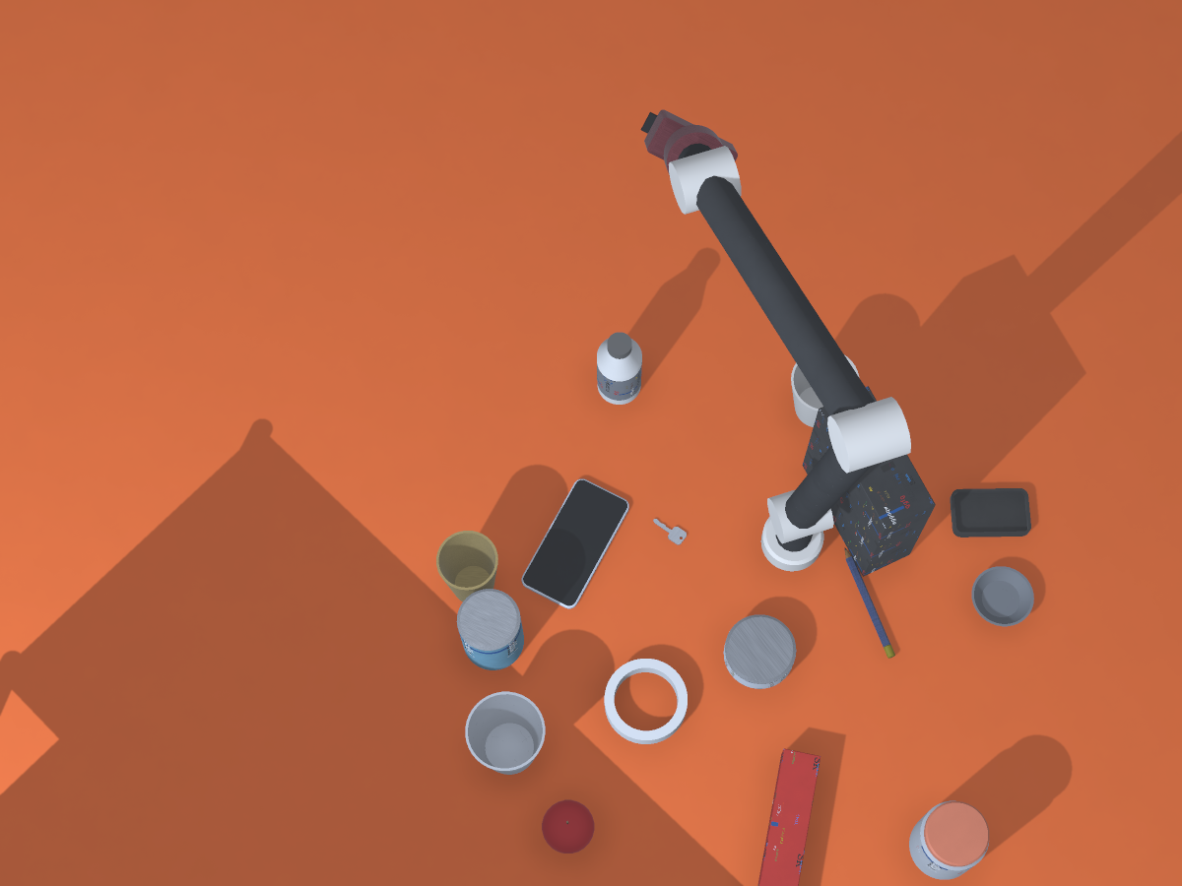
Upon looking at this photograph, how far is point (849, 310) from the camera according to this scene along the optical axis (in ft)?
8.120

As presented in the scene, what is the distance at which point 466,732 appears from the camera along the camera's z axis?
2193mm

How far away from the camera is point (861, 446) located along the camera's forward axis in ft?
5.852

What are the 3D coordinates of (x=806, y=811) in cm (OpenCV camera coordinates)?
(24.9, 42.6, 222.4)

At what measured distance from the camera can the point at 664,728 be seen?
2271mm

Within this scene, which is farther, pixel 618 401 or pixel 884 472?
pixel 618 401

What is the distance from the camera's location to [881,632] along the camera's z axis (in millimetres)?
2323

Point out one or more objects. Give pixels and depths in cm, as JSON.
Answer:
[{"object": "tray", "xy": [990, 512], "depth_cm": 237.9}, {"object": "cup", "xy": [467, 563], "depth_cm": 235.1}]

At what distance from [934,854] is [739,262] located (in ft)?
2.317

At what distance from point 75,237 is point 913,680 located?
1217 mm

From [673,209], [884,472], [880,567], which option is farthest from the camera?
[673,209]

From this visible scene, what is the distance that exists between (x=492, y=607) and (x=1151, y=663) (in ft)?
2.613

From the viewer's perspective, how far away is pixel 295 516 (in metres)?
2.389

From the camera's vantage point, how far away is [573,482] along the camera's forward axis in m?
2.400

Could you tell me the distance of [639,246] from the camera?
250.8 cm

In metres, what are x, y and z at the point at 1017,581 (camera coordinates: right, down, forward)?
(0.519, 0.168, 2.343)

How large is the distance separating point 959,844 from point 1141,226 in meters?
0.874

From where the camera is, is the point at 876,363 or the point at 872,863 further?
the point at 876,363
